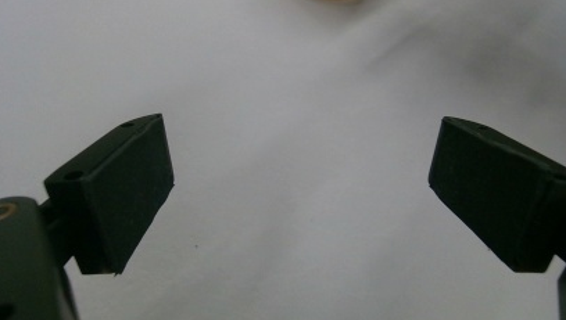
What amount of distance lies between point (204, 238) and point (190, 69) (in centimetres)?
12.2

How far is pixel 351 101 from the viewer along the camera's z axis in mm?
230

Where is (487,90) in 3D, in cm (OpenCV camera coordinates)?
(18.4, -6.2, 26.7)

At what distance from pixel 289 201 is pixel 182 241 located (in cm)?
6.5

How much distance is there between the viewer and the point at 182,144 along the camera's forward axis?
187 millimetres

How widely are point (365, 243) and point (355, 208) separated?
0.02 meters

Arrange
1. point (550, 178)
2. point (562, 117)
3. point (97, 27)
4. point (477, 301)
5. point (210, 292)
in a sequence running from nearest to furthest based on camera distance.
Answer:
point (550, 178), point (210, 292), point (477, 301), point (97, 27), point (562, 117)

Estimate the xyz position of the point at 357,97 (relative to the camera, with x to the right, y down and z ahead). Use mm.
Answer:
(58, -49, 233)

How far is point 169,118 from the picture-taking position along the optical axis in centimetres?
19.4

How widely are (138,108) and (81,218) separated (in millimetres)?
149

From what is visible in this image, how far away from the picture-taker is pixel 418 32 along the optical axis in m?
0.29

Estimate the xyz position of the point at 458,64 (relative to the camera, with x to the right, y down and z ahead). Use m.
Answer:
(0.163, -0.089, 0.275)

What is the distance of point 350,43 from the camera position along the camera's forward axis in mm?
260

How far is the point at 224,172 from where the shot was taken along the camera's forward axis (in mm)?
184

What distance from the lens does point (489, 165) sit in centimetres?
7.5

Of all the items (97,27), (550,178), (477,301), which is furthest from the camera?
(97,27)

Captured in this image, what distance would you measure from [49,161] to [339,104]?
188 millimetres

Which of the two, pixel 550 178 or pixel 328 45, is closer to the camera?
pixel 550 178

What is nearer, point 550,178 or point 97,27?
point 550,178

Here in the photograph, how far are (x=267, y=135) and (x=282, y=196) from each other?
0.04m

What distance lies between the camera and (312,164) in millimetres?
199

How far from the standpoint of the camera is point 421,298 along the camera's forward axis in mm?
172

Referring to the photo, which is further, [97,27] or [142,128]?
[97,27]
